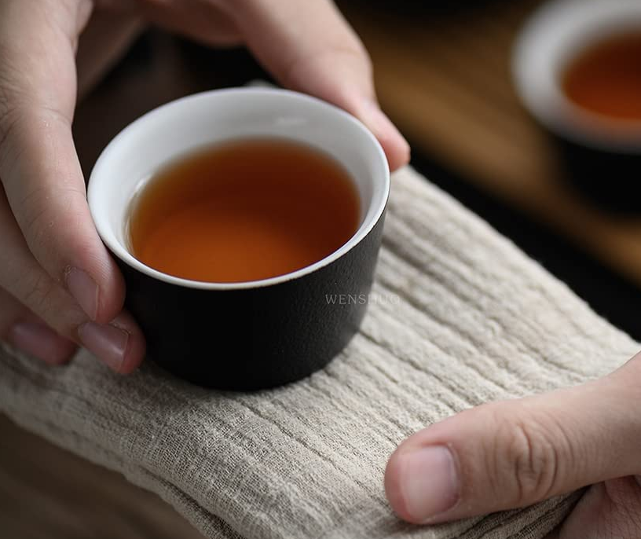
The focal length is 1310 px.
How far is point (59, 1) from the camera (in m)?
0.346
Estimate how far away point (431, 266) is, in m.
0.341
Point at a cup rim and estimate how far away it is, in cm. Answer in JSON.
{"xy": [236, 285], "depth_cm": 27.8}
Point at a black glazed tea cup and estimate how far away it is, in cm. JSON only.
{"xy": [258, 307], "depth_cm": 28.4}
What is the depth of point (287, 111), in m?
0.328
